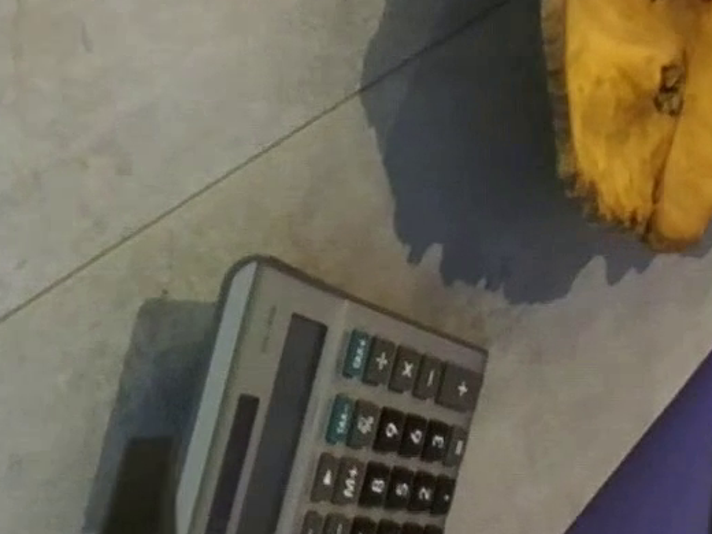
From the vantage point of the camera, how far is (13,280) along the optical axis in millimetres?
215

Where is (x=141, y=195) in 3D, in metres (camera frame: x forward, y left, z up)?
(0.240, 0.052, 0.017)

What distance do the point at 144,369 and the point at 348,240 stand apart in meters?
0.082

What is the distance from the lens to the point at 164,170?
0.245 meters

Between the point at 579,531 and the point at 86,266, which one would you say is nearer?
the point at 86,266

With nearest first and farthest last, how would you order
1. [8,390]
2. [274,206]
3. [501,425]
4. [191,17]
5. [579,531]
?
[8,390] < [191,17] < [274,206] < [501,425] < [579,531]

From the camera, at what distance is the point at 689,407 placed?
0.505 metres

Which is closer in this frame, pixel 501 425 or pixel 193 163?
pixel 193 163

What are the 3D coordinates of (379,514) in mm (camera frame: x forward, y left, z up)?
(310, -7, -77)

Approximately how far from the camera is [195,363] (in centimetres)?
26.0

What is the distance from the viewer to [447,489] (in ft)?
1.104

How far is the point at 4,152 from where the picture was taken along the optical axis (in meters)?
0.211

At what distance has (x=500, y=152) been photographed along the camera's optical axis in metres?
0.360

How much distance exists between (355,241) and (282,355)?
0.056 m

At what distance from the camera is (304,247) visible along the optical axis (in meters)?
0.288

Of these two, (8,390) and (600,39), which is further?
(600,39)

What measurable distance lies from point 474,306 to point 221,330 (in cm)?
13.2

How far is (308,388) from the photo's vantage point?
27.1 cm

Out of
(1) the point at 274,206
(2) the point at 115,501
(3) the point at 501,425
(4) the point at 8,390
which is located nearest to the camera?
(2) the point at 115,501

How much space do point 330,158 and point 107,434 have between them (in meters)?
0.103

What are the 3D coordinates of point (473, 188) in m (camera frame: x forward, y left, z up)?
(0.351, -0.039, 0.026)

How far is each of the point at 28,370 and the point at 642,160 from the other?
21.2 centimetres

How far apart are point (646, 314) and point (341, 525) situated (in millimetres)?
232
